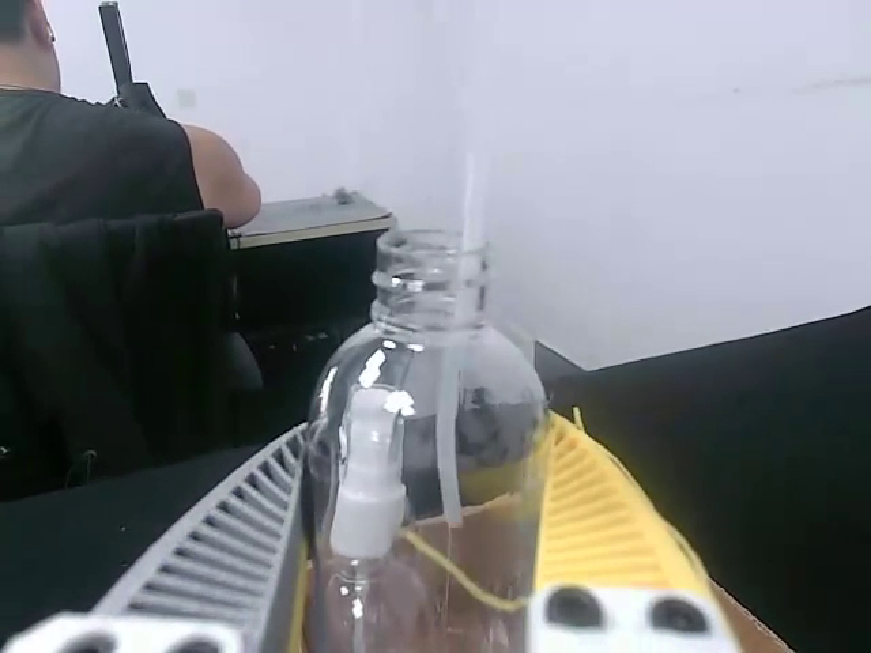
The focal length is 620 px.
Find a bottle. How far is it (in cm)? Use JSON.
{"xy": [485, 470], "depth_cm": 10.1}
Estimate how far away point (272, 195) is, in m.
1.72
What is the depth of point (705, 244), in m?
0.98
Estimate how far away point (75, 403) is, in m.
0.64
